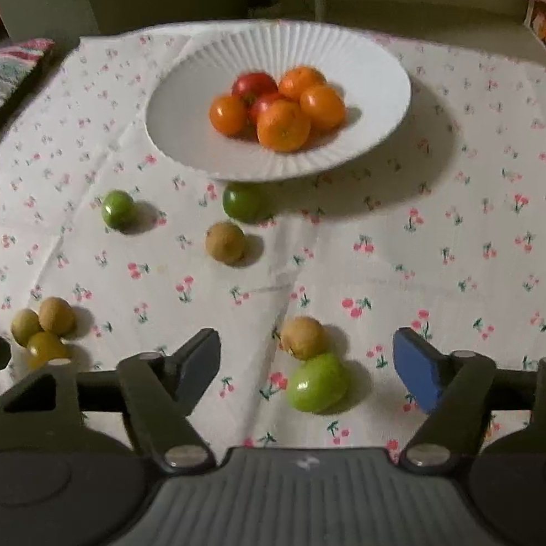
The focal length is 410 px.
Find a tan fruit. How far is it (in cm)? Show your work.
Position in the image: (302, 335)
Edge pixels: (282, 344), (324, 330)
Size in pixels = √((324 - 282)² + (344 - 330)²) = 44 px
Real size ≈ 2.5 cm
Depth = focal length × real size / size in pixels = 410 × 2.5 / 44 = 23.3 cm
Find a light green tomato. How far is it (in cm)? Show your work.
Position in the image: (320, 383)
Edge pixels: (301, 365), (333, 405)
Size in pixels = √((333 - 301)² + (405 - 365)²) = 51 px
Real size ≈ 2.7 cm
Depth = focal length × real size / size in pixels = 410 × 2.7 / 51 = 21.7 cm
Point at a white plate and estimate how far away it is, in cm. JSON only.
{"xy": [354, 64], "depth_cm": 33.6}
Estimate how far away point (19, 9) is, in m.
0.420
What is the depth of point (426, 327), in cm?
23.0
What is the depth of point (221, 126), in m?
0.302
